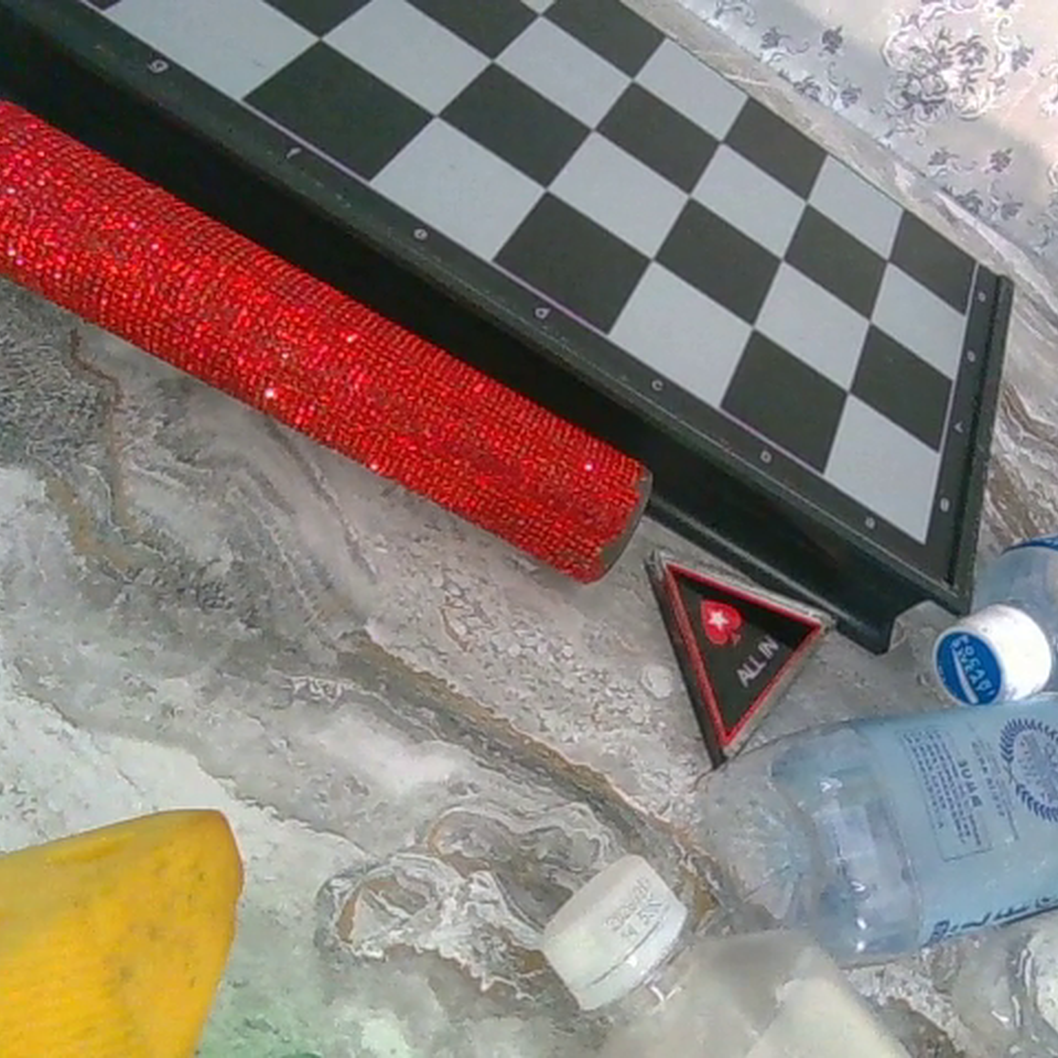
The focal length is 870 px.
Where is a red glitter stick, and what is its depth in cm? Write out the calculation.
Pixel: (292, 331)
Edges: (248, 401), (313, 279)
Size in the image = sqrt((313 - 248)^2 + (401 - 279)^2) = 138 px
Actual size: about 3.5 cm
Depth = focal length * actual size / size in the image = 870 * 3.5 / 138 = 22.1 cm
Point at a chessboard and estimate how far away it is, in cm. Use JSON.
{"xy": [600, 199], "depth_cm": 28.1}
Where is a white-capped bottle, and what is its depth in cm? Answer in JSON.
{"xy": [622, 937], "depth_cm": 18.0}
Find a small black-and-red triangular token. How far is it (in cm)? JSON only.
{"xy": [732, 646], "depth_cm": 26.9}
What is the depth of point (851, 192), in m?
0.349
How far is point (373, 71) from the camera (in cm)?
26.2
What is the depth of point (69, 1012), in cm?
6.9
